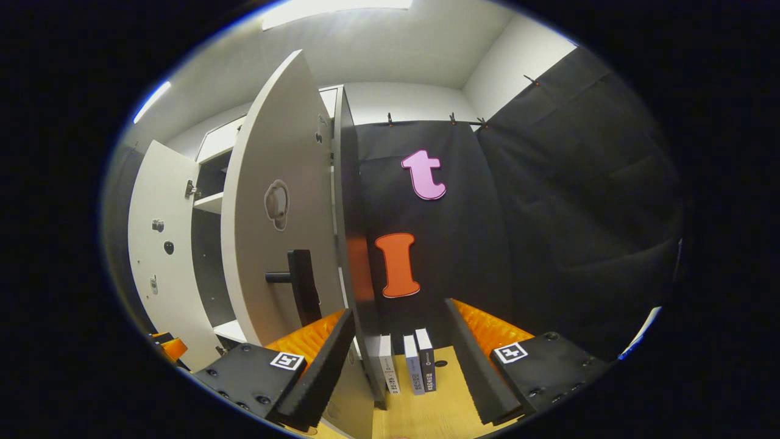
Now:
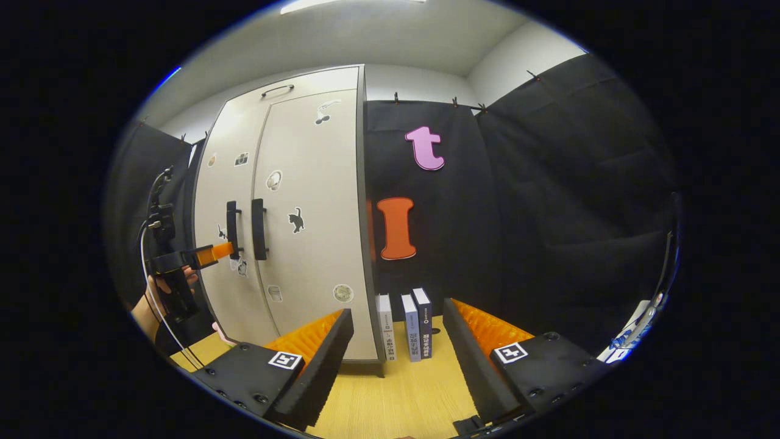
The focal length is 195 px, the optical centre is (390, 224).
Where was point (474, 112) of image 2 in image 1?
[474, 128]
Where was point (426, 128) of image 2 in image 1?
[423, 152]
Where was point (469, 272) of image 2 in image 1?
[479, 306]
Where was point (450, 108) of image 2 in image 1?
[448, 126]
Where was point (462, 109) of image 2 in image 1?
[460, 126]
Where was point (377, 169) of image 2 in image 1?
[372, 201]
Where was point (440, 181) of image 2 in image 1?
[443, 211]
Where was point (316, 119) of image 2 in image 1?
hidden
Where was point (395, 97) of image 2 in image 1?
[388, 119]
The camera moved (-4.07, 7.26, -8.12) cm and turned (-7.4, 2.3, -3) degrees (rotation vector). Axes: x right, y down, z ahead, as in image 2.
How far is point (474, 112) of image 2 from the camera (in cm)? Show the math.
In image 1: (474, 128)
Lens distortion: too large to triangulate
Depth ≈ 101.2 cm
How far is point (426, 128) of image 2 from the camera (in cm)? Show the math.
In image 1: (423, 152)
Lens distortion: too large to triangulate
Depth ≈ 93.4 cm
